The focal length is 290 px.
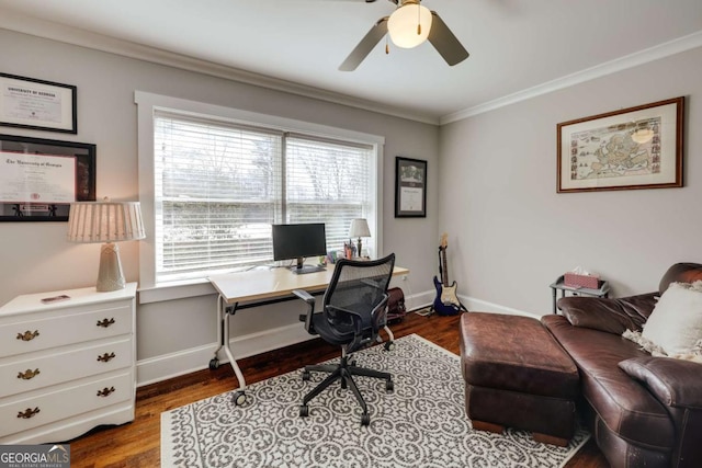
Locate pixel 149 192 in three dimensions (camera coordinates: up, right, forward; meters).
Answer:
(0.32, -1.54, 2.22)

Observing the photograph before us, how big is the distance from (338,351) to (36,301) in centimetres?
215

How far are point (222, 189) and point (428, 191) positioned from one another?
261 cm

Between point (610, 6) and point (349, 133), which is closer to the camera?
point (610, 6)

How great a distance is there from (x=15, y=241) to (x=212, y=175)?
1280mm

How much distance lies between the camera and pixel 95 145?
2.05m

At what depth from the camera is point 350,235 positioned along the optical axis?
2.98 meters

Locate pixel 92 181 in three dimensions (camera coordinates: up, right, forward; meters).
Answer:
(0.37, -1.82, 2.04)

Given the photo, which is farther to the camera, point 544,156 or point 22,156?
point 544,156

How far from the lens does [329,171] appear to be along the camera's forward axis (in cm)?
320

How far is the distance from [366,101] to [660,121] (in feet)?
8.25

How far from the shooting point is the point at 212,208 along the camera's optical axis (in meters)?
2.54

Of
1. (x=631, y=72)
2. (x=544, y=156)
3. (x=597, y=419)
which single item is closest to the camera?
(x=597, y=419)

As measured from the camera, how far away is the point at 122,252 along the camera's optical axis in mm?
2172

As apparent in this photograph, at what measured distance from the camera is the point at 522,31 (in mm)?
1986

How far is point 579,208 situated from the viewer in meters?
2.72

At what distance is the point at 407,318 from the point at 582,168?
7.67 feet

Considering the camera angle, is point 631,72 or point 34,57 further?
point 631,72

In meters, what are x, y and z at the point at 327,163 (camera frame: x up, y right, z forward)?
(0.77, -0.26, 3.17)

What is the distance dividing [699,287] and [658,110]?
4.63 ft

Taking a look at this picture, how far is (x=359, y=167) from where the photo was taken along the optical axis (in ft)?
11.2

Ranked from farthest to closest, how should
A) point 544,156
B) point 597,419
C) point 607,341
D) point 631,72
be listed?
1. point 544,156
2. point 631,72
3. point 607,341
4. point 597,419

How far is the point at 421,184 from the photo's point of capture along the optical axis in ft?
12.6
